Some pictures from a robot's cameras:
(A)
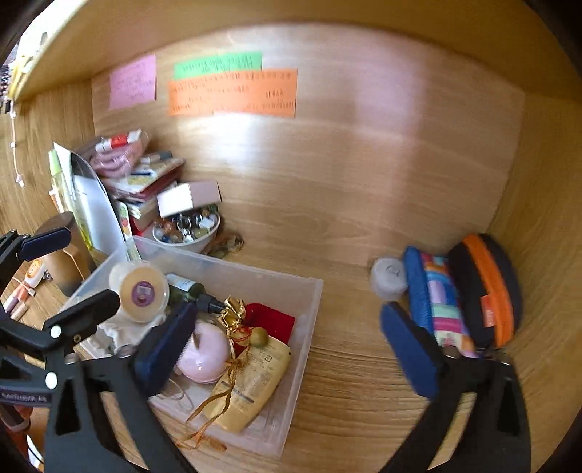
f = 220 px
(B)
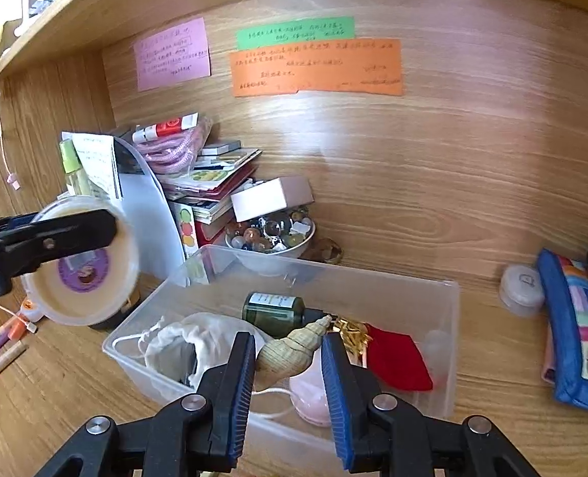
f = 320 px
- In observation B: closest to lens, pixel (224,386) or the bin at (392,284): pixel (224,386)
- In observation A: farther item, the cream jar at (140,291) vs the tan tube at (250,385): cream jar
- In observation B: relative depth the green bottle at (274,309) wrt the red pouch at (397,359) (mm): 51
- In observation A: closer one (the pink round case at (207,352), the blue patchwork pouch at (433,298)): pink round case
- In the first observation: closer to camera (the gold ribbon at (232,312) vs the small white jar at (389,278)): gold ribbon
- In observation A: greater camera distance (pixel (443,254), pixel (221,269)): pixel (443,254)
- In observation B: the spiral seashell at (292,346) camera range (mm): 117
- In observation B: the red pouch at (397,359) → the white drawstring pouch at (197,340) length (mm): 157
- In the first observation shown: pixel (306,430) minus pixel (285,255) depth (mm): -209
